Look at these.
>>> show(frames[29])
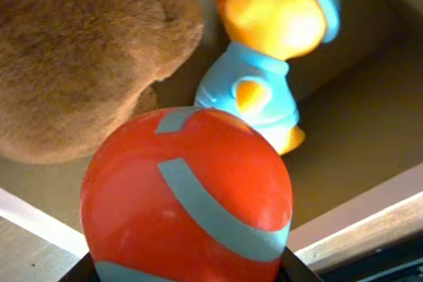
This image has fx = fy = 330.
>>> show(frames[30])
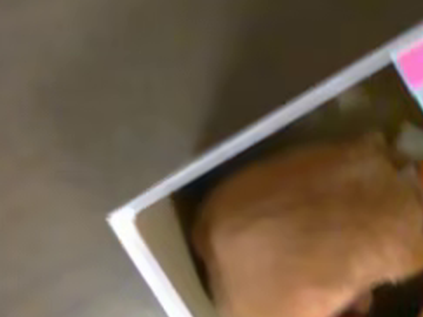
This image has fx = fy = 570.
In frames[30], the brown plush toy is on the right.
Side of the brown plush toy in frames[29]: left.
